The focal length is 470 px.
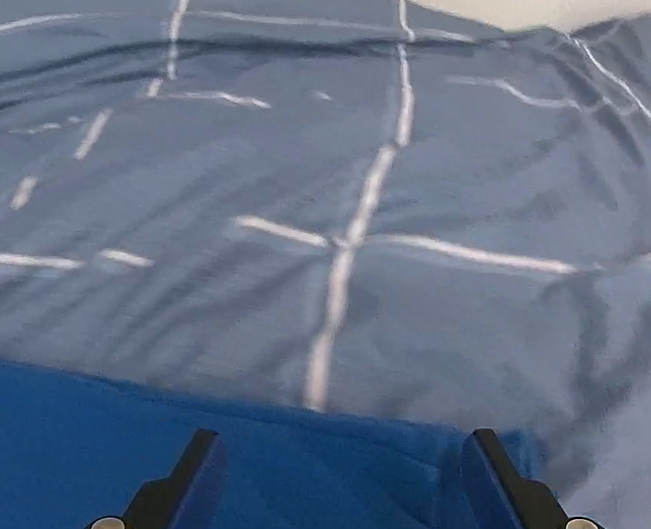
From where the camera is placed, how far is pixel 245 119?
0.399 meters

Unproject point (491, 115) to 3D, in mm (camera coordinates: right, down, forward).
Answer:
(162, -151, 430)

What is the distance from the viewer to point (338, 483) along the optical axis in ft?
0.622

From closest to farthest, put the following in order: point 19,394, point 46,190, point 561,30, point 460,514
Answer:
1. point 460,514
2. point 19,394
3. point 46,190
4. point 561,30

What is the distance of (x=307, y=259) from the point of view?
0.986 feet

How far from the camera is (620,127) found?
43.3 cm

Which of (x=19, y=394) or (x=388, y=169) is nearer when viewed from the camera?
(x=19, y=394)

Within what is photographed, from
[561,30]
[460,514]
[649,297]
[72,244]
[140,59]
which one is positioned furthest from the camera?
[561,30]

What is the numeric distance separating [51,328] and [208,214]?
135 millimetres

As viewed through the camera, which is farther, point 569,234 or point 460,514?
point 569,234

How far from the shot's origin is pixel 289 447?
0.203 meters

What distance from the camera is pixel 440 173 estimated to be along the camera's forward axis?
1.159 ft

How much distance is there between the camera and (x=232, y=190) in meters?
0.340

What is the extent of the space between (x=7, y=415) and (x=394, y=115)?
378 millimetres

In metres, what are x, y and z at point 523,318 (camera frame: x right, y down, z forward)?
(0.120, 0.031, 0.267)

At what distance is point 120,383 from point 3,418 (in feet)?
0.265

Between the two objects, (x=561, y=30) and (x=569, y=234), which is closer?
(x=569, y=234)

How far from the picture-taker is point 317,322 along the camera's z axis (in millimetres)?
267

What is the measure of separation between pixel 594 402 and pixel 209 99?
18.48 inches

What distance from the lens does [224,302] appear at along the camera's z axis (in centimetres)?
27.6

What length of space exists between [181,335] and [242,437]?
79mm

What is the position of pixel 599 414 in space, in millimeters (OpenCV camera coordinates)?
(141, 74, 202)

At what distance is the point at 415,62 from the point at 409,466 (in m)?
0.583
